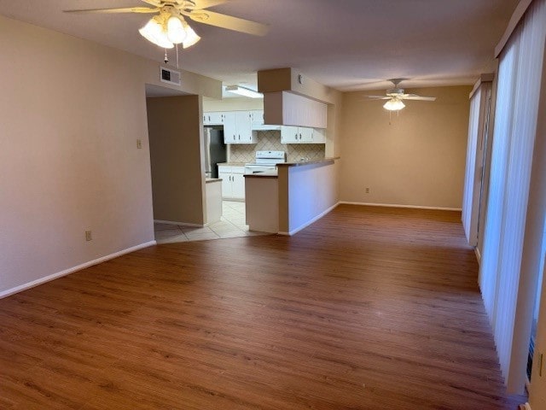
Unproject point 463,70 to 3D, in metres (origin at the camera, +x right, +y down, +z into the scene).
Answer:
(2.81, -1.98, 5.48)

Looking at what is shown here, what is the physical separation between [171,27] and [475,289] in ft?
11.2

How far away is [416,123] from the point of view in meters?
7.47

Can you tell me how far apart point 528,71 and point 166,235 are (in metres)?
4.82

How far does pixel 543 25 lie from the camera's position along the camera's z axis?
187cm

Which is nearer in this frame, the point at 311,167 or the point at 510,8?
the point at 510,8

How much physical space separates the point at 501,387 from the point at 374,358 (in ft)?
2.33

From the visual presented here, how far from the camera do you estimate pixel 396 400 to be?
2018mm

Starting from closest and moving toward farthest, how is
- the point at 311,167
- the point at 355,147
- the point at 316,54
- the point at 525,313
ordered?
the point at 525,313, the point at 316,54, the point at 311,167, the point at 355,147

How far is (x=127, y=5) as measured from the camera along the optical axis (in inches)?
116

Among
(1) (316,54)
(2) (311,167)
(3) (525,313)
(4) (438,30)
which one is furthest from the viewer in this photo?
(2) (311,167)

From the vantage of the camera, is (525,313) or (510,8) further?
(510,8)

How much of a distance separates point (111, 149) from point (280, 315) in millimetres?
2806

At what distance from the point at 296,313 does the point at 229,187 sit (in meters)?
5.98

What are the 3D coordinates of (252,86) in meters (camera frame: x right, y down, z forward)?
(-0.39, -2.18, 6.85)

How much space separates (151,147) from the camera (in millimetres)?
6250

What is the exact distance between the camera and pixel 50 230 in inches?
146

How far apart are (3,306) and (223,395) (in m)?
2.29

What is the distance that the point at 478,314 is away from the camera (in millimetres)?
3029

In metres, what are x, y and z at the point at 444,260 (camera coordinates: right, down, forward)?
(2.05, 0.66, 4.43)

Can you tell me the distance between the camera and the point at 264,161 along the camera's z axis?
8.60 meters

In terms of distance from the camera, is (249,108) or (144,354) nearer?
(144,354)

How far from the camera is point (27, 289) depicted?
11.4 ft
